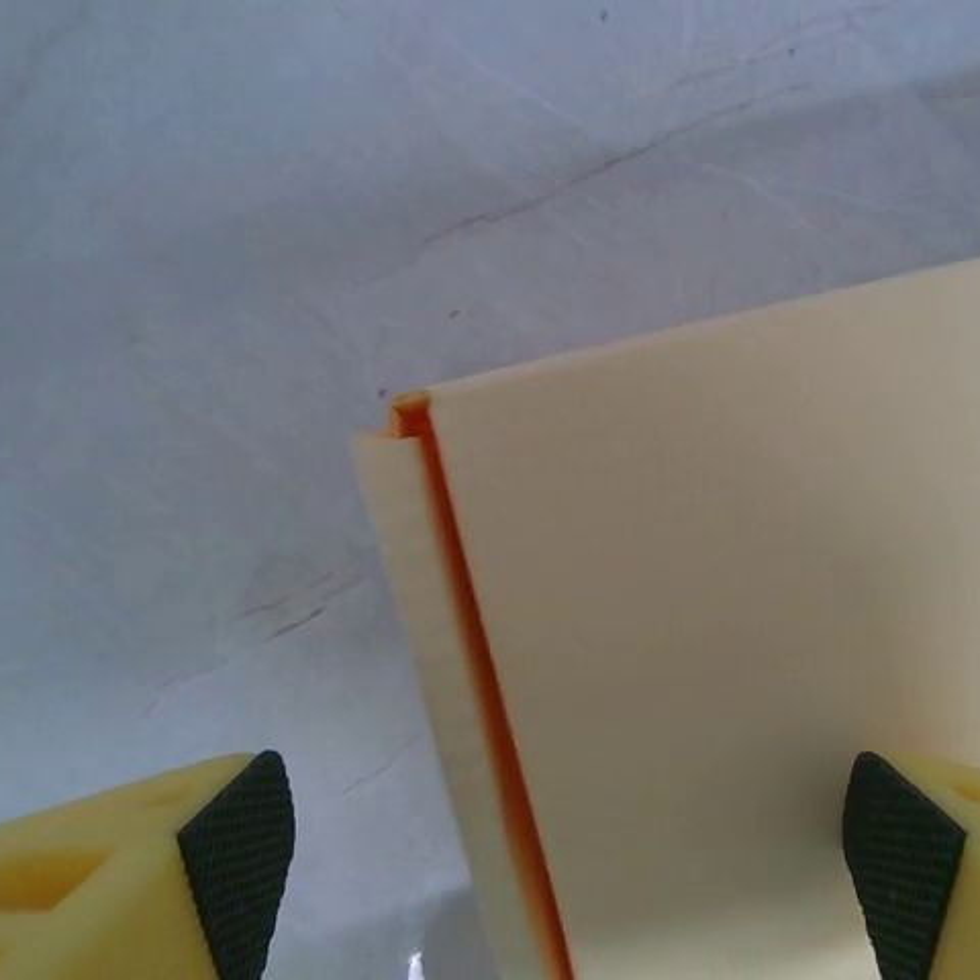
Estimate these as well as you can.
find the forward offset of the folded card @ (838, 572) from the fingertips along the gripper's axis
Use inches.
Approx. 0.5 in
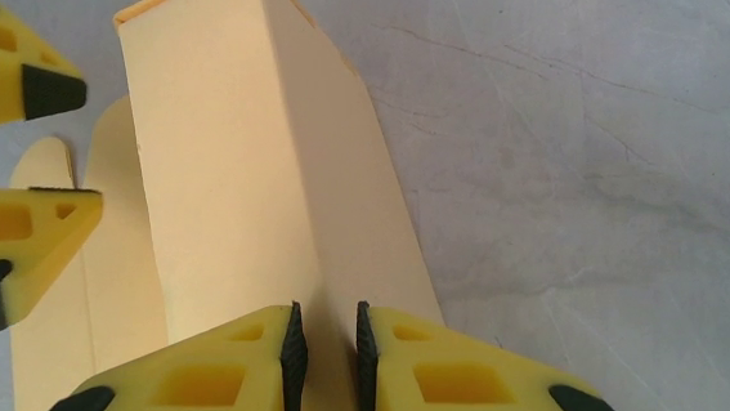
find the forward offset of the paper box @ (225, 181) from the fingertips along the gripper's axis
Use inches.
Approx. 1.0 in
